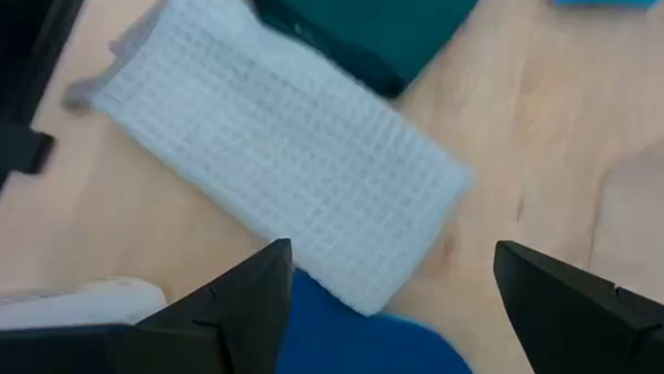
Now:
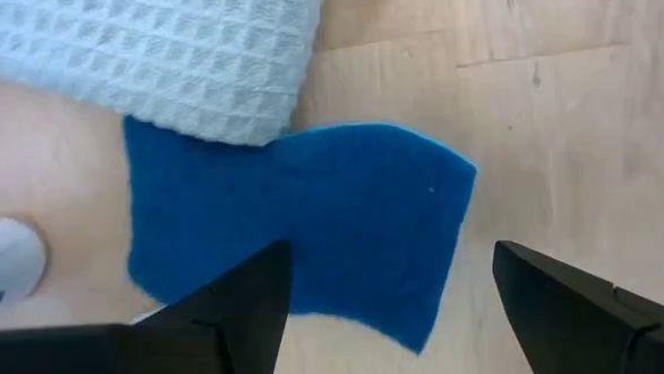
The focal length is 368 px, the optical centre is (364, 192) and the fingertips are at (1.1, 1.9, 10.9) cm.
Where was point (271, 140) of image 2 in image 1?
[373, 314]
